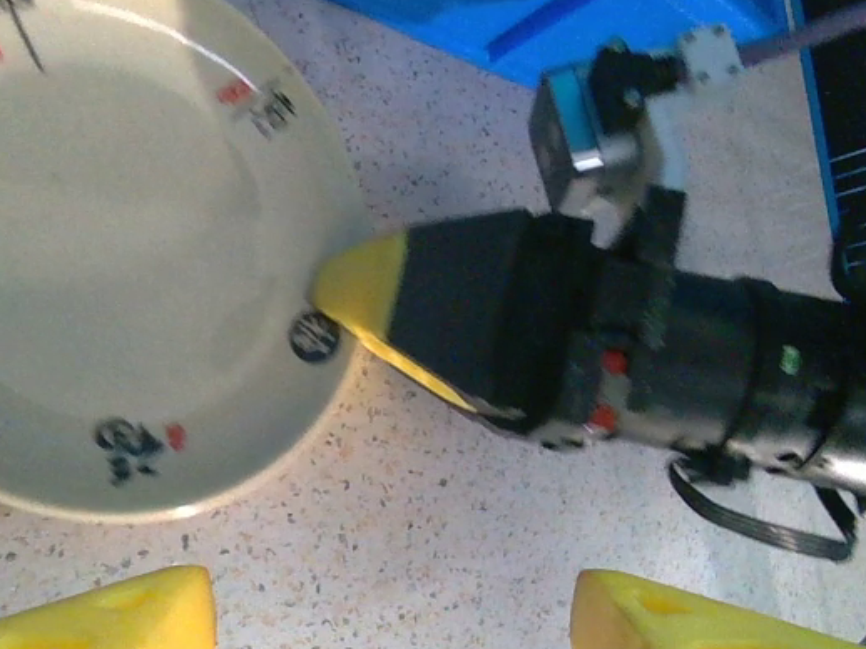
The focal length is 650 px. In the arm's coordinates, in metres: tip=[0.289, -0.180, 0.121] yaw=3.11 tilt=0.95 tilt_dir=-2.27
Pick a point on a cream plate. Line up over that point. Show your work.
Cream plate: pixel (84, 250)
Spot straight below the gripper: (128, 558)
Gap right in the picture ~ -0.021 m
Gap up in the picture ~ 0.083 m
Picture right, in the arm's axes = (cos(yaw), sin(yaw)) = (cos(3.11), sin(3.11)) = (-1.000, 0.032)
Picture up, in the arm's axes = (-sin(yaw), cos(yaw)) = (-0.032, -1.000)
Move = gap right * picture right + gap up * picture up = -0.021 * (-1.000, 0.032) + 0.083 * (-0.032, -1.000) = (0.018, -0.084) m
New position = tip + move = (0.289, -0.180) + (0.018, -0.084) = (0.307, -0.264) m
Length of the move = sqrt(0.018**2 + (-0.084)**2) = 0.086 m
Lined up to begin with (within 0.02 m)? 0.086 >= 0.02, so no
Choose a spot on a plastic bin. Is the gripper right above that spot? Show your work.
Plastic bin: pixel (550, 15)
Spot straight below the gripper: (128, 558)
Gap right in the picture ~ 0.127 m
Gap up in the picture ~ 0.204 m
Picture right, in the arm's axes = (cos(yaw), sin(yaw)) = (cos(3.11), sin(3.11)) = (-1.000, 0.032)
Picture up, in the arm's axes = (-sin(yaw), cos(yaw)) = (-0.032, -1.000)
Move = gap right * picture right + gap up * picture up = 0.127 * (-1.000, 0.032) + 0.204 * (-0.032, -1.000) = (-0.134, -0.200) m
New position = tip + move = (0.289, -0.180) + (-0.134, -0.200) = (0.155, -0.380) m
Length of the move = sqrt((-0.134)**2 + (-0.200)**2) = 0.241 m
Lined up (within 0.02 m)? 0.241 >= 0.02, so no
